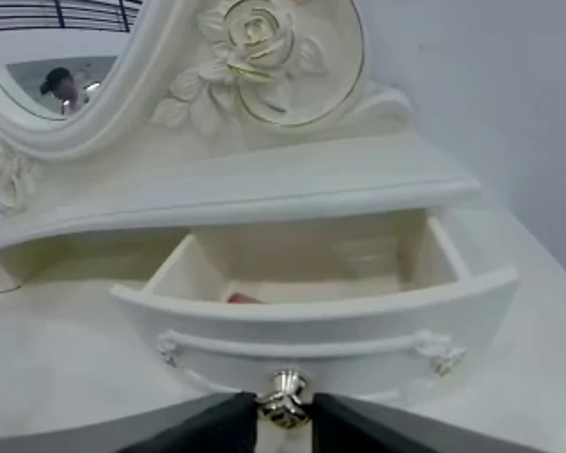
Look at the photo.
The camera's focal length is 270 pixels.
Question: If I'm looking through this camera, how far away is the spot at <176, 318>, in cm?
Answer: 11 cm

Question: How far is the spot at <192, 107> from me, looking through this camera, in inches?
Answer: 10 in

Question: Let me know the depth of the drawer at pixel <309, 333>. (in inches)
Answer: 4 in

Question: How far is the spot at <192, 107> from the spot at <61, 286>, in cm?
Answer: 29 cm

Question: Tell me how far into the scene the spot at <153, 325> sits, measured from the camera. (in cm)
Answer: 11 cm

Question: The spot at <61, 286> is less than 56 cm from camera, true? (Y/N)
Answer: Y

